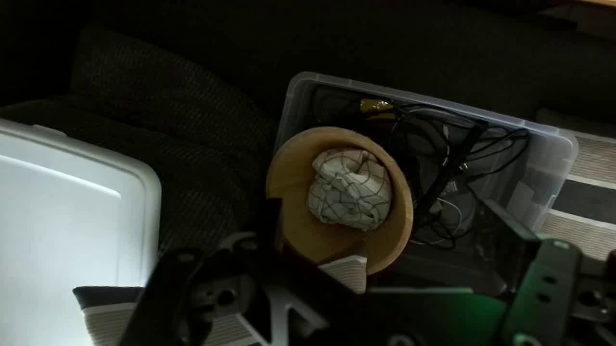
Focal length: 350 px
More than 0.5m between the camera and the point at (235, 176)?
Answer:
yes
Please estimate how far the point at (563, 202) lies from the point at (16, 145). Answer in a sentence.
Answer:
That's roughly 1.004m.
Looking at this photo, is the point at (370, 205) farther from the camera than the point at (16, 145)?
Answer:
yes
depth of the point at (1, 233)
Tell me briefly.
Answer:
Approximately 0.638m.
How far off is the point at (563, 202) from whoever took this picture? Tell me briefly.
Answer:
Estimated at 0.718m.
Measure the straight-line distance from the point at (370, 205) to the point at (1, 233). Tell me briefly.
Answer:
About 0.690m.
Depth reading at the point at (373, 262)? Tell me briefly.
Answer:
Maybe 0.685m.
